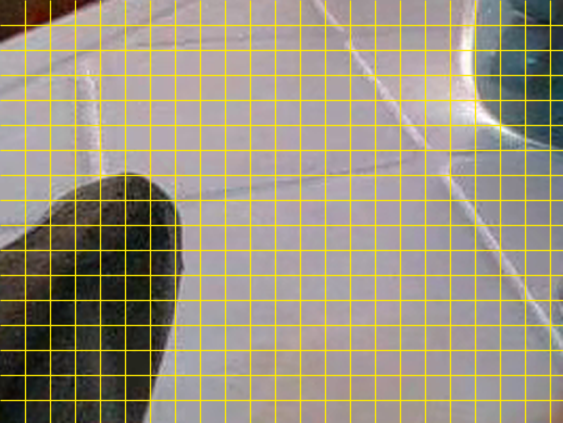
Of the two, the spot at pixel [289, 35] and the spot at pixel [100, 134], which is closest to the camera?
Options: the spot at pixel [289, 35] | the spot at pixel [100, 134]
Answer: the spot at pixel [100, 134]
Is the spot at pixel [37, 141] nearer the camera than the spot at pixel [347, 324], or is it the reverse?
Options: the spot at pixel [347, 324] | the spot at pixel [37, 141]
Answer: the spot at pixel [347, 324]
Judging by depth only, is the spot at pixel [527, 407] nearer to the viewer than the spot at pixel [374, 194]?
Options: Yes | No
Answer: Yes
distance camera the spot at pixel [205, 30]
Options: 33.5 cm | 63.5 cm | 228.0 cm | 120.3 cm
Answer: 33.5 cm
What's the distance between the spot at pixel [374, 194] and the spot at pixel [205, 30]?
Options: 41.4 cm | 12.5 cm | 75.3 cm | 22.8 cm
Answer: 12.5 cm
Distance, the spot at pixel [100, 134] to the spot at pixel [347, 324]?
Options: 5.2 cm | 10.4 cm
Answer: 10.4 cm
